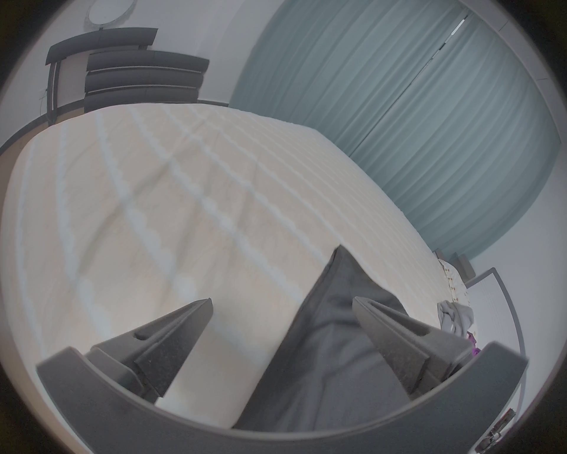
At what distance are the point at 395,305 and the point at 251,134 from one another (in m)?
0.511

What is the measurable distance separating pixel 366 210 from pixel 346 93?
1288mm

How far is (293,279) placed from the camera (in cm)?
17.5

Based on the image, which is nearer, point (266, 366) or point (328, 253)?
point (266, 366)

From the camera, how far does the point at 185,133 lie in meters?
0.232

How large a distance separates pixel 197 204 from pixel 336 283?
0.203 metres

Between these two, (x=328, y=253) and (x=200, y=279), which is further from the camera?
(x=328, y=253)

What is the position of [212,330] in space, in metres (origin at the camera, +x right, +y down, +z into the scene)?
(-0.057, 0.085, 0.105)

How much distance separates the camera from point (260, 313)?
134mm

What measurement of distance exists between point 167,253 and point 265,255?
4.03 inches

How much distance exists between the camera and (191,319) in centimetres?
6.9

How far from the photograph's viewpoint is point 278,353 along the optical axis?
4.58 inches

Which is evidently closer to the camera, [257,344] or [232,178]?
[257,344]

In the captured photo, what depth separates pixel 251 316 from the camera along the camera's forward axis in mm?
128

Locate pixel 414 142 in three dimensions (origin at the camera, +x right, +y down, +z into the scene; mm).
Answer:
(1093, -696, 917)

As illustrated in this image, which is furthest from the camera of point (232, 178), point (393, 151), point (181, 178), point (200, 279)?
point (393, 151)

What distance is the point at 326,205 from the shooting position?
1.070ft

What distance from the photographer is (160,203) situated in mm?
140

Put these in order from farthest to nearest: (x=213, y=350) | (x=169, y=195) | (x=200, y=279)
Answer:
1. (x=169, y=195)
2. (x=200, y=279)
3. (x=213, y=350)

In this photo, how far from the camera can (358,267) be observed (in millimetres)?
238

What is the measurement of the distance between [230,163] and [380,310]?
0.275 metres

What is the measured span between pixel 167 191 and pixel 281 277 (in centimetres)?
16.7

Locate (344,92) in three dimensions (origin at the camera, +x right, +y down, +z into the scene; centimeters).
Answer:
(54.8, -119.1, 102.8)
